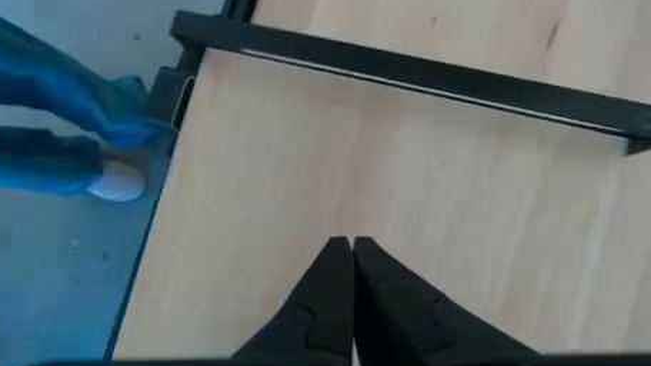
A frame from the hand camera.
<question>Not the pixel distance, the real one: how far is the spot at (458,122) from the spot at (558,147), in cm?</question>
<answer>4.3 centimetres</answer>
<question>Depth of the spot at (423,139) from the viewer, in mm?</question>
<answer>210 millimetres</answer>
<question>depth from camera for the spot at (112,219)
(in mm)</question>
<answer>1231 millimetres</answer>
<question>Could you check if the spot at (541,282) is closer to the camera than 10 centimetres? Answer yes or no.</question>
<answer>No</answer>
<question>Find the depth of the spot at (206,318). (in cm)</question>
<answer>21.5 centimetres</answer>
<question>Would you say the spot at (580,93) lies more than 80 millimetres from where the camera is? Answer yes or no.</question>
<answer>Yes</answer>
